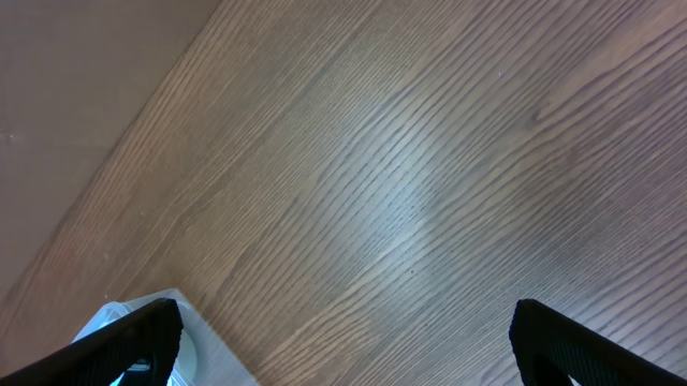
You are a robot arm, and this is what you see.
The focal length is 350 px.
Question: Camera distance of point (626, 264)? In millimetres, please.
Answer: About 327 millimetres

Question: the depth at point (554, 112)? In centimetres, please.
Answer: About 34 centimetres

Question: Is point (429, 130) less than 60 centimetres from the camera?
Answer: Yes

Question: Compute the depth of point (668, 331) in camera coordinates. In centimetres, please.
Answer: About 32 centimetres

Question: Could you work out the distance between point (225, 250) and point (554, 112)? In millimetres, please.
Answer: About 412 millimetres

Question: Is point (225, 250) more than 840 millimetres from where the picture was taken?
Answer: No

